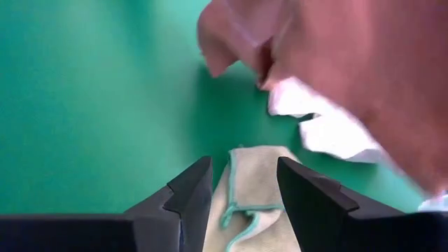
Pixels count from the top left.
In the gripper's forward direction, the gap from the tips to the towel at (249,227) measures 0.082 metres.
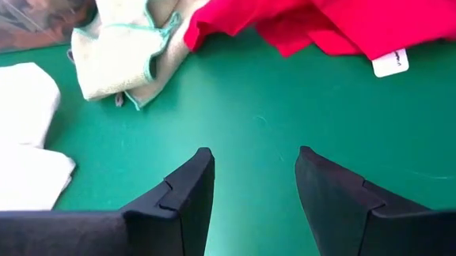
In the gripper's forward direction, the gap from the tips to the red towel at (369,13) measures 0.178 metres.
